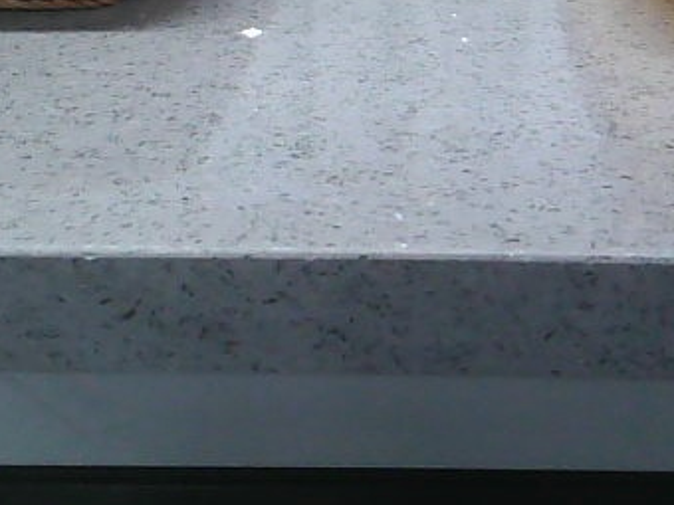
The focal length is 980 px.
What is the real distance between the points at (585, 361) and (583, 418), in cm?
4.2
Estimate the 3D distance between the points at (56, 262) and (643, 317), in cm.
15.3
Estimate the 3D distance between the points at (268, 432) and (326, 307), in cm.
6.5
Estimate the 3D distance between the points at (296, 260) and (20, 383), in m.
0.10
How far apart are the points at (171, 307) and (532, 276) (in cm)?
9.5
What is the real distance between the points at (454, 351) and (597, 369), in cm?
3.9
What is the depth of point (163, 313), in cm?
25.8
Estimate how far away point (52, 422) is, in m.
0.30
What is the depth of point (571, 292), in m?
0.25
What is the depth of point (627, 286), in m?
0.25
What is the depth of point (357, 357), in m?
0.26
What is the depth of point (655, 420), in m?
0.29
